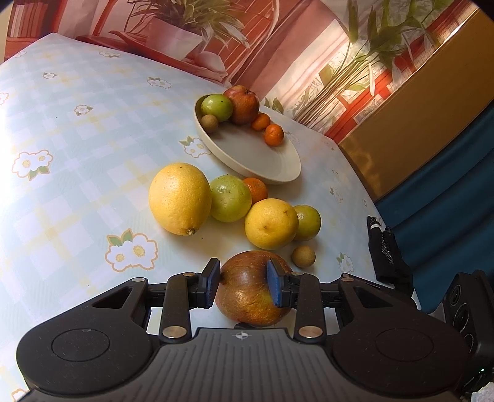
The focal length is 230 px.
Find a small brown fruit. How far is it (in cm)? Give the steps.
Location: (304, 256)
Edge pixels: (295, 265), (312, 248)
Size in pixels = sqrt((312 - 295)^2 + (265 - 248)^2) = 24 px
Physical size ≈ 2.8 cm
Depth = focal length * physical size / size in pixels = 230 * 2.8 / 24 = 26.8 cm
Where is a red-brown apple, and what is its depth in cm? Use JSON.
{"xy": [247, 294], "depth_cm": 14.2}
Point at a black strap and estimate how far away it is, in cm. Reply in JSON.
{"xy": [386, 250], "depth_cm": 41.0}
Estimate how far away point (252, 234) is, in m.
0.23
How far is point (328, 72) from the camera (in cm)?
59.4
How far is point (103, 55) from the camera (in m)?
0.30
